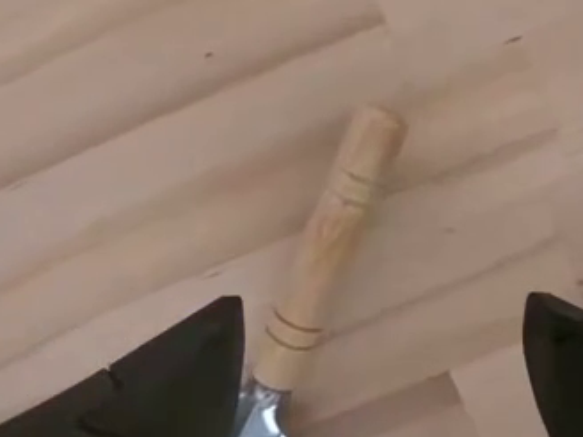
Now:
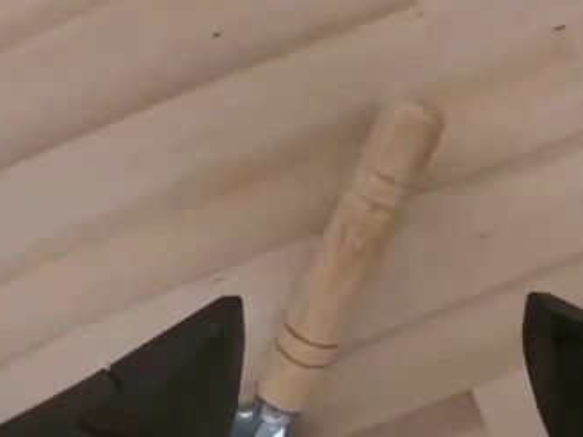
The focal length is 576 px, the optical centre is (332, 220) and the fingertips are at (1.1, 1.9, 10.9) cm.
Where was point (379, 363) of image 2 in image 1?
[362, 346]
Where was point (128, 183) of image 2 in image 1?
[132, 189]
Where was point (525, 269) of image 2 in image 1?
[492, 259]
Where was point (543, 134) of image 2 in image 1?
[500, 135]
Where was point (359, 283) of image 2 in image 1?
[336, 271]
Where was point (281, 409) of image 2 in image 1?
[272, 388]
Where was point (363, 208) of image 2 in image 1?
[337, 205]
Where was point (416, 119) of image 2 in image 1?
[380, 125]
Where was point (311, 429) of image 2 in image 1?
[302, 408]
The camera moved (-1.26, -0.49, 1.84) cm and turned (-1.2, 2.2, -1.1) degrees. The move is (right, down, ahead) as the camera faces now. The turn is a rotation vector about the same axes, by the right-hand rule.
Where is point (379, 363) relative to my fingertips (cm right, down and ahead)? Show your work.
Match in image 1: (362, 346)
Lens distortion: small
Without the rotation = (362, 346) rotated by (1.2, -2.2, 1.1) degrees = (337, 334)
Parallax in x = 337 - 379 = -42 px
Pixels from centre = 337 - 332 = 5 px
Depth = (focal length × move right - pixels from centre × move ahead) / parallax = (576 × (-1.26) - 5 × 1.84) / (-42) = (-725.76 - 9.2) / (-42) = -734.96 / (-42) = 17.5 cm
Right of the camera = (x - centre x) × depth / focal length = (379 - 332) × 17.5 / 576 = 1.4 cm
Down from the camera = (y - centre y) × depth / focal length = (363 - 220) × 17.5 / 576 = 4.3 cm
From the fingertips = (right, down, depth) - fingertips = (1.4, 4.3, 17.5) - (1.1, 1.9, 10.9) = (0.3, 2.4, 6.6) cm
If I closed now, would that point be between the fingertips? no
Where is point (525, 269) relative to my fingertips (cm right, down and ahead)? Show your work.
Match in image 1: (492, 259)
Lens distortion: small
Without the rotation = (492, 259) rotated by (1.2, -2.2, 1.1) degrees = (468, 249)
Parallax in x = 468 - 525 = -57 px
Pixels from centre = 468 - 332 = 136 px
Depth = (focal length × move right - pixels from centre × move ahead) / parallax = (576 × (-1.26) - 136 × 1.84) / (-57) = (-725.76 - 250.24) / (-57) = -976 / (-57) = 17.1 cm
Right of the camera = (x - centre x) × depth / focal length = (525 - 332) × 17.1 / 576 = 5.7 cm
Down from the camera = (y - centre y) × depth / focal length = (269 - 220) × 17.1 / 576 = 1.5 cm
From the fingertips = (right, down, depth) - fingertips = (5.7, 1.5, 17.1) - (1.1, 1.9, 10.9) = (4.6, -0.4, 6.2) cm
If I closed now, would that point be between the fingertips? no
